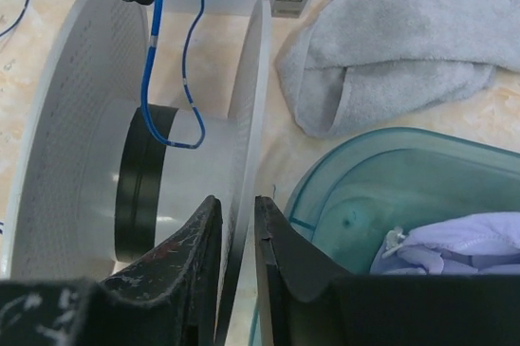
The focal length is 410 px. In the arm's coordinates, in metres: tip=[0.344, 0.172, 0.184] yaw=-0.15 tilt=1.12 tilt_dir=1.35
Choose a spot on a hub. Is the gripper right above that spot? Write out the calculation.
Hub: pixel (176, 173)
Where the gripper would land: (210, 228)
Gap right in the picture ~ -0.025 m
Gap up in the picture ~ 0.015 m
Picture right, in the arm's axes = (cos(yaw), sin(yaw)) = (cos(-0.15), sin(-0.15)) = (0.989, -0.149)
Picture up, in the arm's axes = (-sin(yaw), cos(yaw)) = (0.149, 0.989)
Move = gap right * picture right + gap up * picture up = -0.025 * (0.989, -0.149) + 0.015 * (0.149, 0.989) = (-0.022, 0.019) m
Goal = tip + move = (0.344, 0.172) + (-0.022, 0.019) = (0.322, 0.191) m
Distance to move = sqrt((-0.022)**2 + 0.019**2) = 0.029 m
Lined up (within 0.02 m)? 0.029 >= 0.02, so no
